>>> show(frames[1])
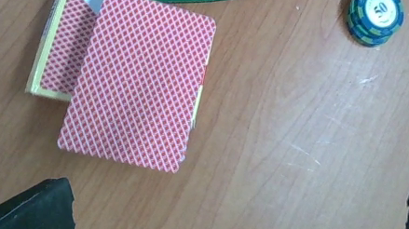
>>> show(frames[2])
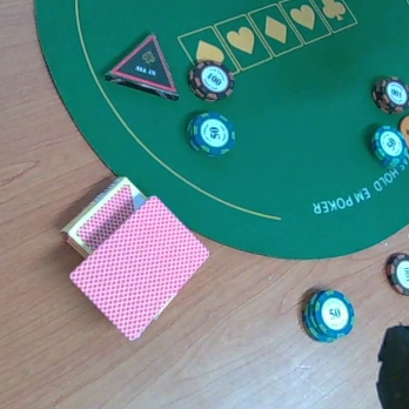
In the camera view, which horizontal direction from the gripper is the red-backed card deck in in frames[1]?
left
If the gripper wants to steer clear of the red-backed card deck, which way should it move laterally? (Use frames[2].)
right
